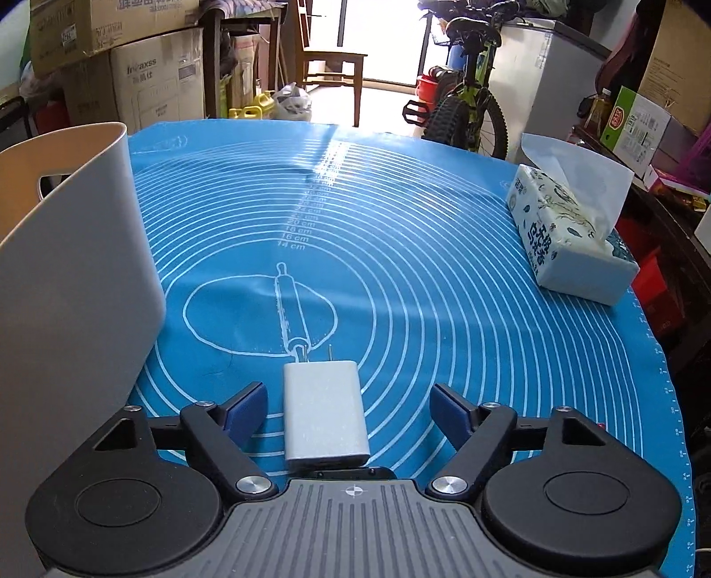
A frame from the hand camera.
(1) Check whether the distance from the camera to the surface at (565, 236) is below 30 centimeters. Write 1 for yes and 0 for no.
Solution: 1
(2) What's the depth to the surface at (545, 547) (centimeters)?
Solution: 3.6 centimeters
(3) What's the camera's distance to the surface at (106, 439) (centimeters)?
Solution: 6.7 centimeters
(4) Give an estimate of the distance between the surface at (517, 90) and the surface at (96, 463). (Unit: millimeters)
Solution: 1575 millimeters
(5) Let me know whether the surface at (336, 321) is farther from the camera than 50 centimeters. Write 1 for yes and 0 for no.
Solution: 0
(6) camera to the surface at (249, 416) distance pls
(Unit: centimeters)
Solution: 12.5 centimeters
